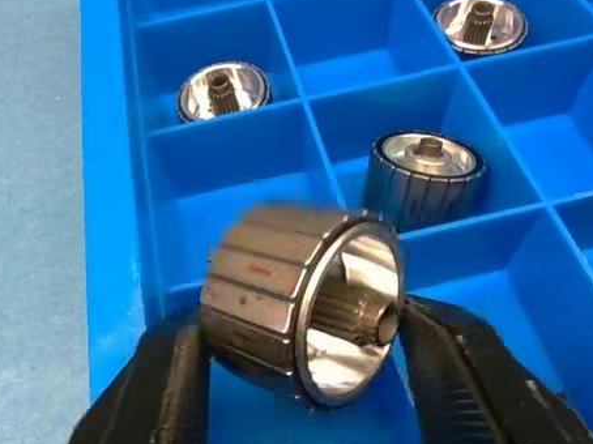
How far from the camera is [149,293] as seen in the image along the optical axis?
4.54 inches

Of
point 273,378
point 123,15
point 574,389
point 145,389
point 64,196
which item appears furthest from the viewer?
point 64,196

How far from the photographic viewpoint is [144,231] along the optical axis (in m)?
0.125

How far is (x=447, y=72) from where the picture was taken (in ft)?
0.572

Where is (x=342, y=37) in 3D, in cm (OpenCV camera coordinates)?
(1.9, -7.7, 21.9)

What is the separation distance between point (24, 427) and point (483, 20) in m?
0.214

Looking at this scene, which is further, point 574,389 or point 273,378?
point 574,389

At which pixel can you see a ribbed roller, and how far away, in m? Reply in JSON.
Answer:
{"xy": [298, 303], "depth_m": 0.085}

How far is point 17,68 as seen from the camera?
0.791 ft

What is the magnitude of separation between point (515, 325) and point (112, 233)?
0.386ft

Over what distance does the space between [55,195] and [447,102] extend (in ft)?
0.500

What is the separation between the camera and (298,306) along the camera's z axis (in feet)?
0.279

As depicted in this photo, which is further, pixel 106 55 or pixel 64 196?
pixel 64 196

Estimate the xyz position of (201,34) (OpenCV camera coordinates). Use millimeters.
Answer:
(-37, -73, 200)

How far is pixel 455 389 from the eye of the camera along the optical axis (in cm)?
7.6

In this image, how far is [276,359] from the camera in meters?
0.087

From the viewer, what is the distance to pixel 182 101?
18.3 centimetres

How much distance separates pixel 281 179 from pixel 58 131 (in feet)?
0.347
